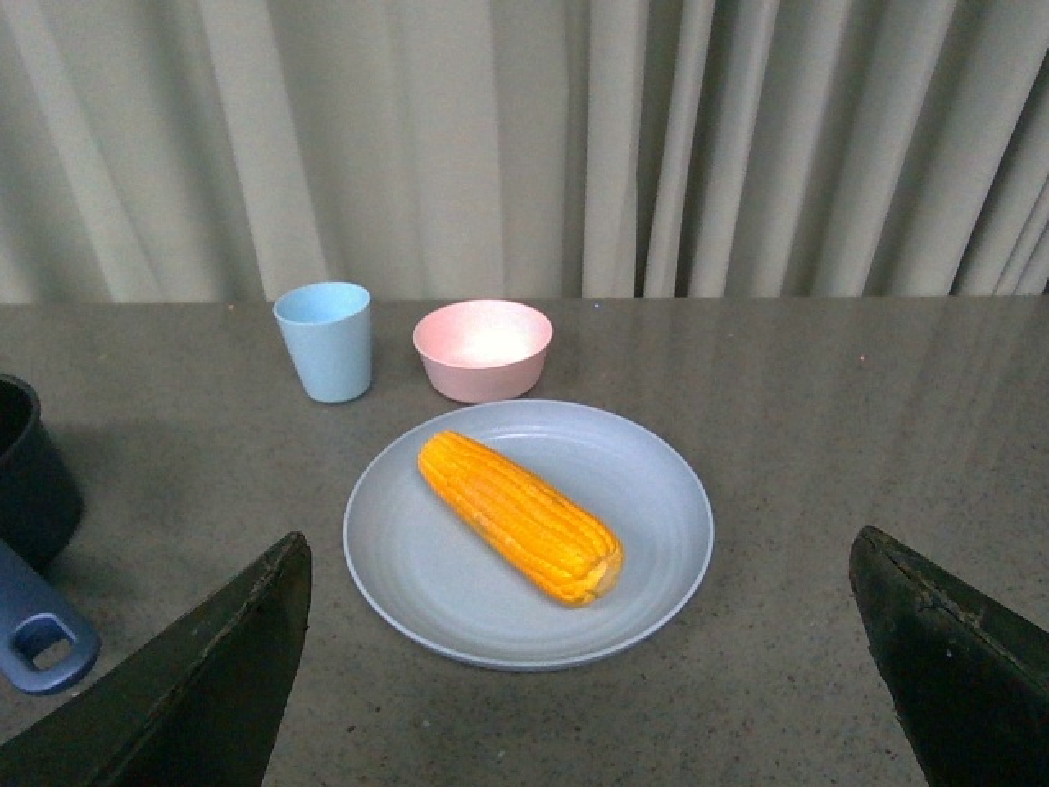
Input: Left or right: in which direction does the cup need to move to be horizontally centred, with the camera kept still?
Output: Right
Input: Would the cup turn out narrow enough for fingers spreading to 3 cm?
Output: No
Input: Going by the picture alone, is the cup up or down from the plate near (423, 569)? One word.
Output: Up
Input: Image-space vertical direction needed to move the plate near (423, 569) onto the bowl near (482, 348): up or down?
Output: Up
Input: In camera depth, does carrying the plate near (423, 569) to the bowl near (482, 348) take it farther from the lens or closer to the lens?
Output: Farther
